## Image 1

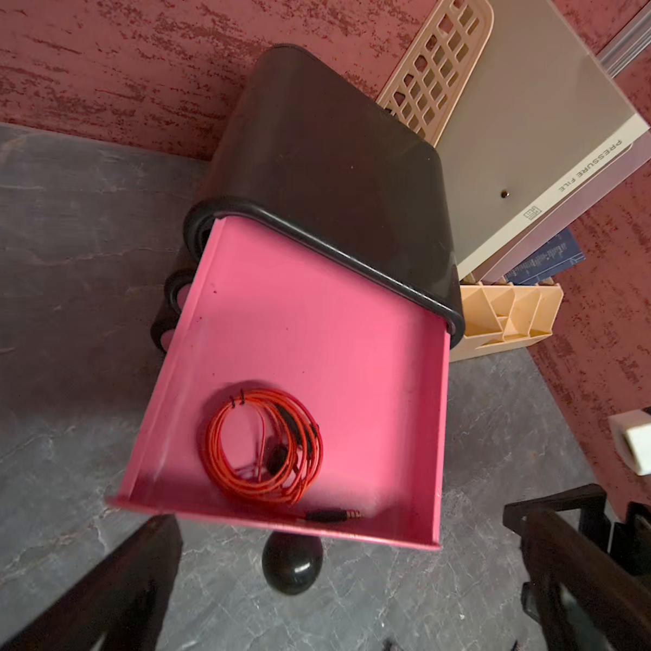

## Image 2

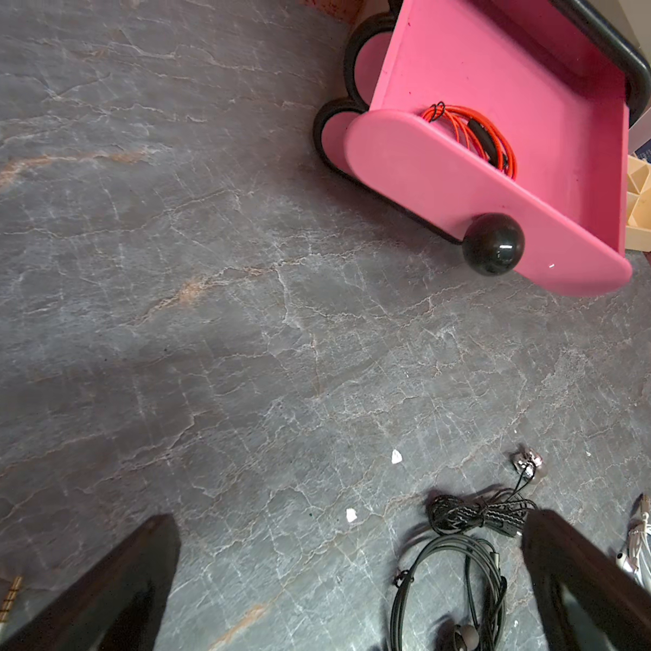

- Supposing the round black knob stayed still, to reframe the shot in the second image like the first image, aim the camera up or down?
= up
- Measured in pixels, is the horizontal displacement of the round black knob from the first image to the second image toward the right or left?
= right
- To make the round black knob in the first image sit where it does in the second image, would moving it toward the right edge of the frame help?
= yes
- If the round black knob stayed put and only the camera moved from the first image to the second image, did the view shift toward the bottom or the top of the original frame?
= the bottom
